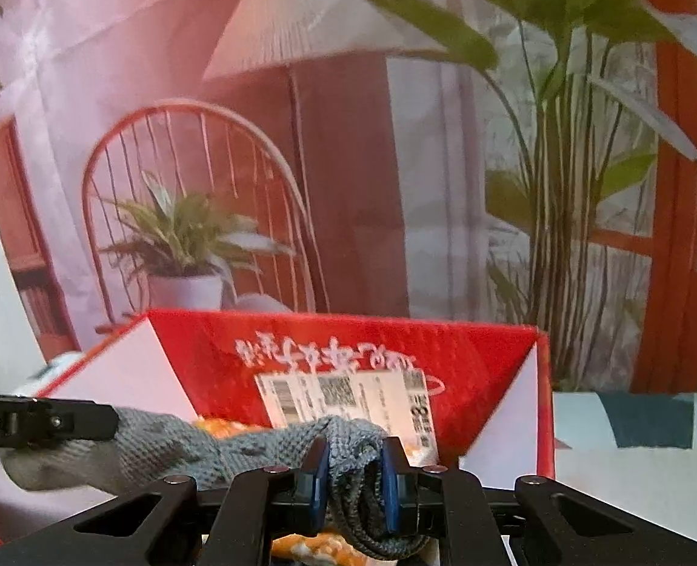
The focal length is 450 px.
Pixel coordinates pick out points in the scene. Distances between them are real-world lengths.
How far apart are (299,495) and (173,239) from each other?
0.589 m

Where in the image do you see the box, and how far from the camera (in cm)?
(497, 366), 25.9 cm

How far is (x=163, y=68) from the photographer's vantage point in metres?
0.510

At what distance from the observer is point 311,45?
1.474ft

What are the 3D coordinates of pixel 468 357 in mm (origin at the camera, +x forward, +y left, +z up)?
(264, -72, -44)

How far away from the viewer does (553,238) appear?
449 millimetres

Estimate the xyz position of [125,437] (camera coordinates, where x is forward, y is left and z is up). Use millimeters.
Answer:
(219, 125, -82)

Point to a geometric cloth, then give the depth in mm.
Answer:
[679, 422], 315 mm

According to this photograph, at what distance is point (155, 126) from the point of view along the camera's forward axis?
0.549 meters

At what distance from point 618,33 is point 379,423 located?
428 mm

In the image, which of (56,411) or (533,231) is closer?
(56,411)

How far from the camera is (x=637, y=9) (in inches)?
12.58

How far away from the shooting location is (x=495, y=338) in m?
0.254

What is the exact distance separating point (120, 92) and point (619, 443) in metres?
0.716

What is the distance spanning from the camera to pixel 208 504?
0.267 ft

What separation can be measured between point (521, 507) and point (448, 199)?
0.428 m

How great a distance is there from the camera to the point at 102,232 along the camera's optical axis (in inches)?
25.76

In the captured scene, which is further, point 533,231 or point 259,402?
point 533,231

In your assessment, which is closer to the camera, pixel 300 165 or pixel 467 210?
pixel 467 210
